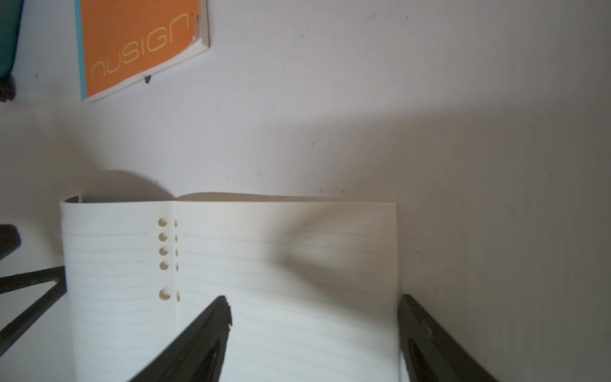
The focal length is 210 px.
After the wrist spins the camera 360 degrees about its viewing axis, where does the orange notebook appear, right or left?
left

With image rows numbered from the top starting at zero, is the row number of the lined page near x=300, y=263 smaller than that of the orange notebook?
no

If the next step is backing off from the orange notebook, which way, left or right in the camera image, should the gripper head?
right

